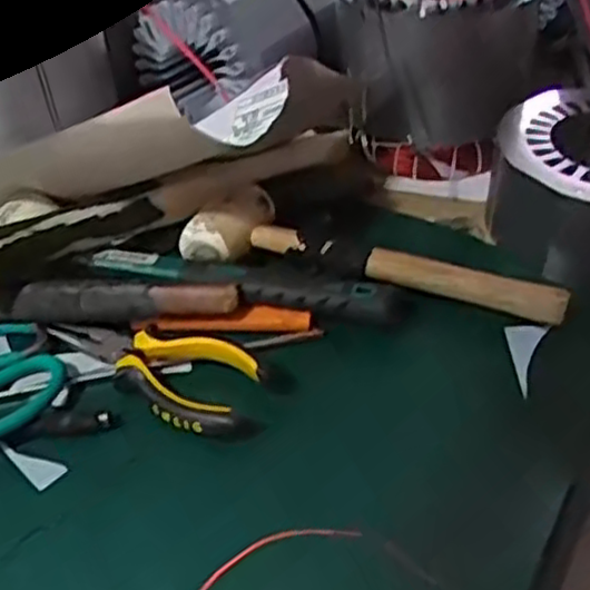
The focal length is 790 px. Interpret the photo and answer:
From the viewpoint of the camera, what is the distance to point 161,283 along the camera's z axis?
0.516m

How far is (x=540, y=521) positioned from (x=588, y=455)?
15.28 inches

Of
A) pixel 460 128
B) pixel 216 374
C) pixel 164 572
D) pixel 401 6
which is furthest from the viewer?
pixel 460 128

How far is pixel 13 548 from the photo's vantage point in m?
0.410

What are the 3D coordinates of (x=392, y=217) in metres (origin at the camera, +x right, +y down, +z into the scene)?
(0.077, -0.061, 0.615)

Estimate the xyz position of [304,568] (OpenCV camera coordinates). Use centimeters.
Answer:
(0.5, 13.3, 38.1)

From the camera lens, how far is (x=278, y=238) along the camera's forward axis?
54.5cm

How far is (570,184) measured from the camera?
507mm

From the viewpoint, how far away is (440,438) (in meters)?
0.488

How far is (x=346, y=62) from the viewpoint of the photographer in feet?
2.066

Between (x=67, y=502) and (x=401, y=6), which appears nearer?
(x=67, y=502)

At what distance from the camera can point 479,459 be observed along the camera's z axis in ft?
1.520

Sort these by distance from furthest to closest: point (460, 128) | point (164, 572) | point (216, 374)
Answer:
point (460, 128) → point (216, 374) → point (164, 572)

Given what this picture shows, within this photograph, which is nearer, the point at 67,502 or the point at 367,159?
the point at 67,502

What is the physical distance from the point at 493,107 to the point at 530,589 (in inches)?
15.12

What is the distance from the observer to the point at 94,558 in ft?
1.341

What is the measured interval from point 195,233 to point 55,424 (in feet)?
0.506

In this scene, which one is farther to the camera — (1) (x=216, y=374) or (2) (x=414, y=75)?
(2) (x=414, y=75)

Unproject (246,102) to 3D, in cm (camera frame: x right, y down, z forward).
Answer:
(-3.1, -12.2, 50.4)

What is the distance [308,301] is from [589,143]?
0.890 ft

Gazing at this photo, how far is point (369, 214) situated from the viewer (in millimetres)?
623

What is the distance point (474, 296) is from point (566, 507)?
14.8cm

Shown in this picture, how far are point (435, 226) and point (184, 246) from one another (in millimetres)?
194
